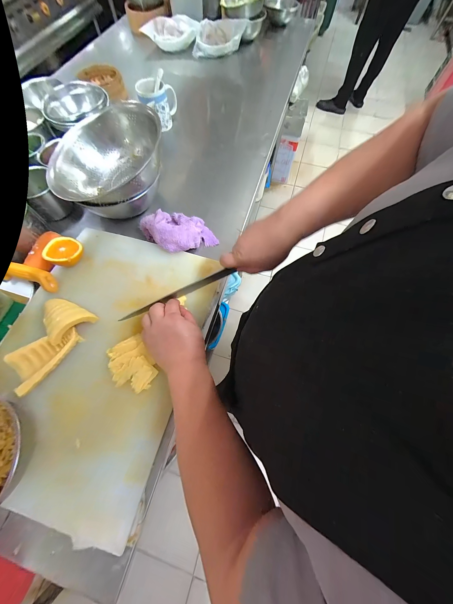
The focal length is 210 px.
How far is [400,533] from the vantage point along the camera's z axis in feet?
0.343

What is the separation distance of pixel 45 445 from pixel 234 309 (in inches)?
41.68

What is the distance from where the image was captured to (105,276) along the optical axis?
433 mm

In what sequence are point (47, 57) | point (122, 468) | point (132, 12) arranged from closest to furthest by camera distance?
point (122, 468)
point (132, 12)
point (47, 57)

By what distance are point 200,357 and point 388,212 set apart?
0.282 metres

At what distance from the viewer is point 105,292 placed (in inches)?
16.37

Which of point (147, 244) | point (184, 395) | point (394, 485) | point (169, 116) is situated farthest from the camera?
point (169, 116)

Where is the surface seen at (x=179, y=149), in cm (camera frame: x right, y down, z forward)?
(-16.6, -53.6, 72.8)

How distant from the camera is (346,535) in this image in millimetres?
113

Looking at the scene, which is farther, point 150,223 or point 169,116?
point 169,116

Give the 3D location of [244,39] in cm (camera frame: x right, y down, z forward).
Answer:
(7.3, -107.7, 85.0)

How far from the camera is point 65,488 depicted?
0.309m

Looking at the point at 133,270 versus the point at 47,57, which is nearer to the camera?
the point at 133,270

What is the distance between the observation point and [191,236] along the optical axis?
0.464 metres

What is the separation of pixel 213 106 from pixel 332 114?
1698 mm

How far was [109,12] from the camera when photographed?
1.579 metres

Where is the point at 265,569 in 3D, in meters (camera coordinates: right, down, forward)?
(0.029, 0.199, 0.154)

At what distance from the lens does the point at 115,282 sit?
42.4cm

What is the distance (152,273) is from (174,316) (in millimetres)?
151

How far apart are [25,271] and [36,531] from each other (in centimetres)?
43.7

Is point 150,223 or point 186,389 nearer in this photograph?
point 186,389

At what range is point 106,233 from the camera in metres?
0.488

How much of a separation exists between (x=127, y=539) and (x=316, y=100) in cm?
292.2
